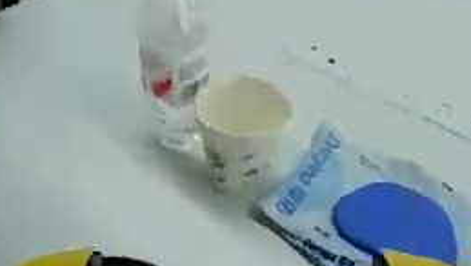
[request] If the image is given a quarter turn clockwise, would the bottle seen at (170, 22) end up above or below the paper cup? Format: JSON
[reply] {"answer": "above"}
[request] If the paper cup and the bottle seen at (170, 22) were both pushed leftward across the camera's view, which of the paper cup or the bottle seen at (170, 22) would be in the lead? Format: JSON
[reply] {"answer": "the bottle"}
